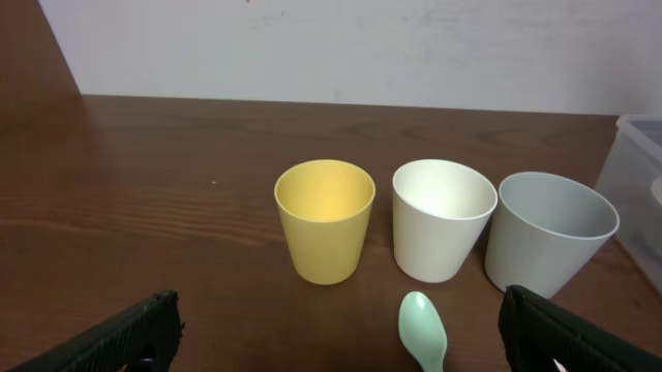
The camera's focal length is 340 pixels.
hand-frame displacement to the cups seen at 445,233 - Right 7.8 cm, down 5.9 cm, forward 12.5 cm.
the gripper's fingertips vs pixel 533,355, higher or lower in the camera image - Higher.
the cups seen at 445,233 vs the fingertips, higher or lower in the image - Higher.
